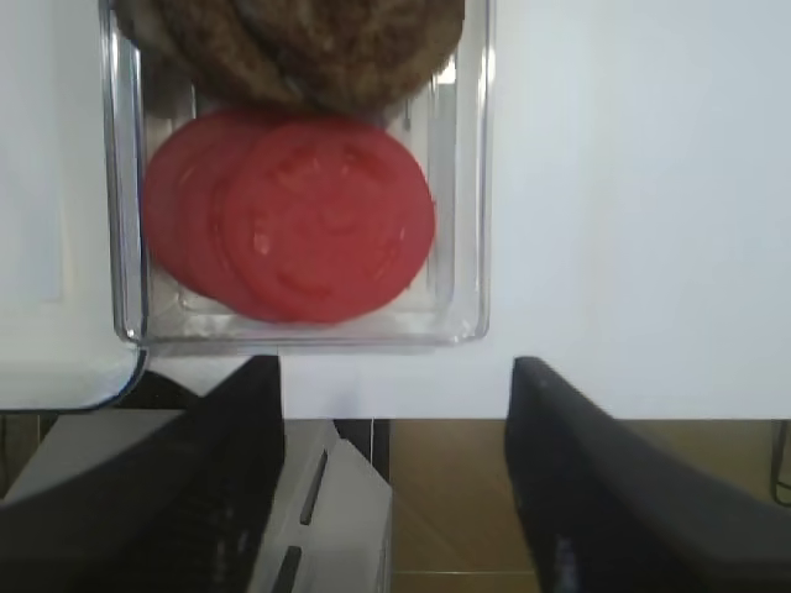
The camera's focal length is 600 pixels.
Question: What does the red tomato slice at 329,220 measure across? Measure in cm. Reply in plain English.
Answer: Probably around 7.8 cm.

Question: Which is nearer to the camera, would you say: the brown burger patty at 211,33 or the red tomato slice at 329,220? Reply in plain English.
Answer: Should be the brown burger patty.

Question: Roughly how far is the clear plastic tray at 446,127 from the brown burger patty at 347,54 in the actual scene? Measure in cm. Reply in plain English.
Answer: Straight line: 6.2 cm.

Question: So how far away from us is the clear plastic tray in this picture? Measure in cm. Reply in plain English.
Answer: It's roughly 25.4 cm from the lens.

